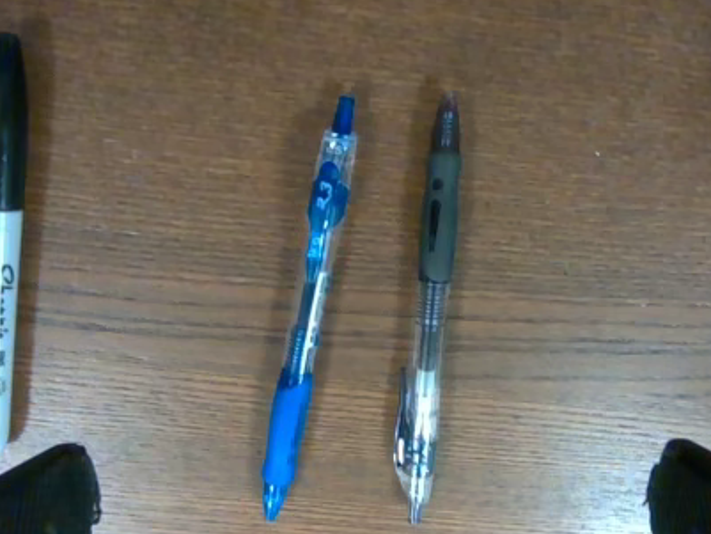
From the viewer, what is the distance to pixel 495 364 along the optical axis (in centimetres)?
19.6

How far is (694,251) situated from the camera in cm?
18.7

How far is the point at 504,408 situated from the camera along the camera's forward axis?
7.83 inches

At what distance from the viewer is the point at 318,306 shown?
0.598 ft

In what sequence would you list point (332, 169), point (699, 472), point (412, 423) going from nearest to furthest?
point (699, 472) < point (332, 169) < point (412, 423)

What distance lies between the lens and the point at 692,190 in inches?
7.19

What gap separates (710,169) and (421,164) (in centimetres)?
9.4

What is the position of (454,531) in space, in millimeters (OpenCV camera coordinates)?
(37, 97, 209)

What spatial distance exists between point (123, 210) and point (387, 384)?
103 millimetres

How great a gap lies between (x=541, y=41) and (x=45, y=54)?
151 millimetres

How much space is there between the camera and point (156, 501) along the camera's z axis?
0.208 meters

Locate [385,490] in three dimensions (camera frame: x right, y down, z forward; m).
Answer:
(0.011, 0.080, 0.206)

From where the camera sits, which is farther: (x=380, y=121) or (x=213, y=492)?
(x=213, y=492)

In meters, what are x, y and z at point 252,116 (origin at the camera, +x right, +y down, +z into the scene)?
(-0.032, -0.047, 0.180)

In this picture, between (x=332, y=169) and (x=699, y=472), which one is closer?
(x=699, y=472)

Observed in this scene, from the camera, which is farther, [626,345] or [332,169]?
[626,345]

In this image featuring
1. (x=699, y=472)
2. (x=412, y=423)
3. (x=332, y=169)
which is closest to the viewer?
(x=699, y=472)

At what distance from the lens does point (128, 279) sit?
0.626ft

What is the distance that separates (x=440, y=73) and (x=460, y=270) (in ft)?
0.205

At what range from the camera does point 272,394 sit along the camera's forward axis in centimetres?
19.8

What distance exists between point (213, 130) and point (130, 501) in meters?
0.134

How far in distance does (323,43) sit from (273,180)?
1.74 inches

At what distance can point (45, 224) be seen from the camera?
0.615ft
